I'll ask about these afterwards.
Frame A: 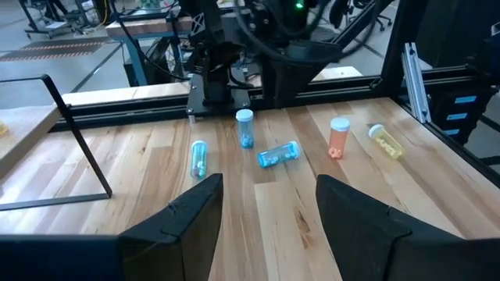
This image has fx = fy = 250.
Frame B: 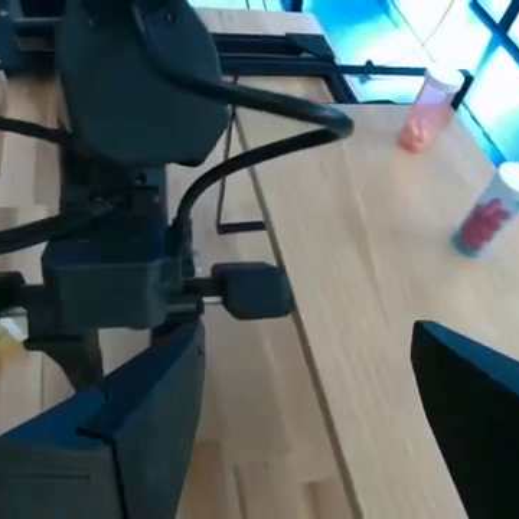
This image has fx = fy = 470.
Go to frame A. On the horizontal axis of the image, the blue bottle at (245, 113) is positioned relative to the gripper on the left.
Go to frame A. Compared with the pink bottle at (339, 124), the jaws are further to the left in the image.
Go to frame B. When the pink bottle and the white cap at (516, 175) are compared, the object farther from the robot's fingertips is the pink bottle.
